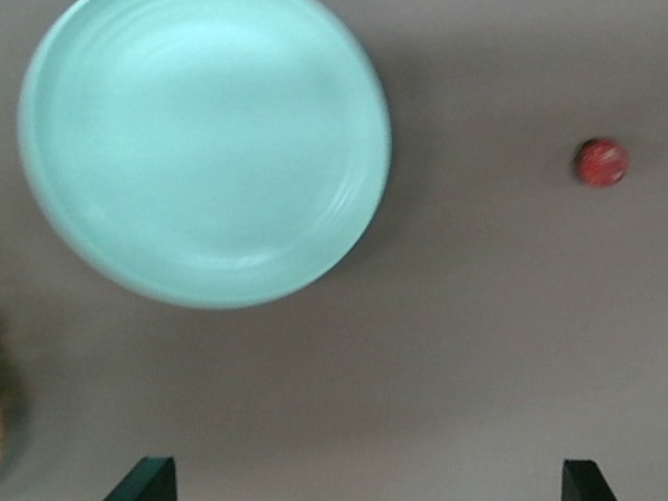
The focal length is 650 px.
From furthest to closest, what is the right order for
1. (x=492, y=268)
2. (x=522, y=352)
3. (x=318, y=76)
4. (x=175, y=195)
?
(x=522, y=352) → (x=492, y=268) → (x=175, y=195) → (x=318, y=76)

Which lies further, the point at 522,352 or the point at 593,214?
the point at 522,352

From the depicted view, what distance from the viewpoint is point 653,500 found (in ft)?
1.73

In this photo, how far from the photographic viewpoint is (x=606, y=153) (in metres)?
0.38

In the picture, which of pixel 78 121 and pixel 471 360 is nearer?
pixel 78 121

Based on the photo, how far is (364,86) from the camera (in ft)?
1.21

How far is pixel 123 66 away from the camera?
37.4 cm

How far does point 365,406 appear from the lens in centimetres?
47.9

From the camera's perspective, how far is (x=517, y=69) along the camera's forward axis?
38.0cm

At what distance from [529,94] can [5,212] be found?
1.065 ft

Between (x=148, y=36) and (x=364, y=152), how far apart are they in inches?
5.30

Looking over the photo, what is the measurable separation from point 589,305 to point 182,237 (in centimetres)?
27.9

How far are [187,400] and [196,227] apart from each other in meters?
0.14

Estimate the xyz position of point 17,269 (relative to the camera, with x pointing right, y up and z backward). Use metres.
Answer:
(-0.195, -0.012, -0.431)

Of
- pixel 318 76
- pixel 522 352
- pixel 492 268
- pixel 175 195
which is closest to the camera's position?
pixel 318 76

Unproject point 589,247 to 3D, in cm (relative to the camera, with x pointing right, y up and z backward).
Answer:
(17.5, 0.2, -42.9)

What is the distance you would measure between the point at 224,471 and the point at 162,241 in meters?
0.19

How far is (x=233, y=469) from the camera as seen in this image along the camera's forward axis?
50.0 cm

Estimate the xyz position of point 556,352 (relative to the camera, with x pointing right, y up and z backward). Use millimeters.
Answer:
(162, -74, -463)

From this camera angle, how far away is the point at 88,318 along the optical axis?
1.463 feet

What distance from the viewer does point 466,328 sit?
17.84 inches

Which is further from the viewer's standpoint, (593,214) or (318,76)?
(593,214)

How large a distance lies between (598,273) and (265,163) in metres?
0.24
